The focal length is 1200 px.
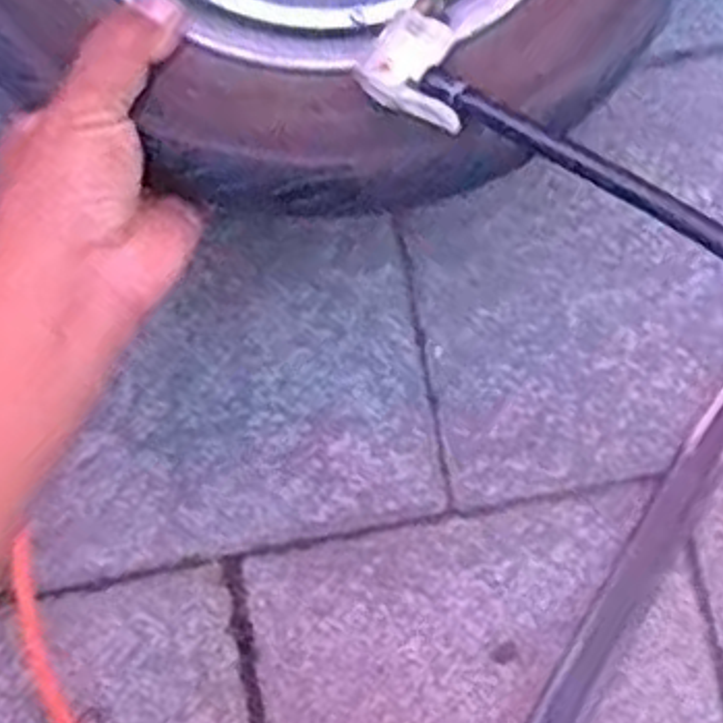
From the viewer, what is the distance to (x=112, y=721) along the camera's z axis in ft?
2.189

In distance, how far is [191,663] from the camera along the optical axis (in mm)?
671

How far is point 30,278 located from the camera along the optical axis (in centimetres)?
47.5

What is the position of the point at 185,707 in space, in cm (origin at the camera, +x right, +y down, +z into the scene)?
(-9.4, 18.7, 66.5)

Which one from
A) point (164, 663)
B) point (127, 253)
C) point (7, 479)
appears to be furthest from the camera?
point (164, 663)

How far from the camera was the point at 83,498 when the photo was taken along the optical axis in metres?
0.693

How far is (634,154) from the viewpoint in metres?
0.708

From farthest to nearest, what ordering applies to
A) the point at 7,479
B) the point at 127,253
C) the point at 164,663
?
the point at 164,663 > the point at 127,253 > the point at 7,479

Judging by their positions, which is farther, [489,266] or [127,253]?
[489,266]

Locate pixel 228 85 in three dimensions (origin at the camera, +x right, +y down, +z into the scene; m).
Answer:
(-0.056, -0.118, 0.515)

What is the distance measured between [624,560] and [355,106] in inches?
11.77

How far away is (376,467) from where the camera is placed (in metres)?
0.685

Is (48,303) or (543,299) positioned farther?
(543,299)

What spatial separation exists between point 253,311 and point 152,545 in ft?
0.473

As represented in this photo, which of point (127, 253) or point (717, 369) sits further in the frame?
point (717, 369)

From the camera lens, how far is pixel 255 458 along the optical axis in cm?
69.4

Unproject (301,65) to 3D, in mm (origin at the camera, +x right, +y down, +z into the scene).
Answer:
(-26, -130, 524)

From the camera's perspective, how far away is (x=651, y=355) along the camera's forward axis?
0.683 meters

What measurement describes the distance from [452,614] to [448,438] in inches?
3.86

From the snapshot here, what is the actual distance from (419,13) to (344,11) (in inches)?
1.36

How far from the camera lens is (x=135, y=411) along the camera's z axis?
2.301ft

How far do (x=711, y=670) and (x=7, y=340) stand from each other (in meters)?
0.413

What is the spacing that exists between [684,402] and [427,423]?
148 mm
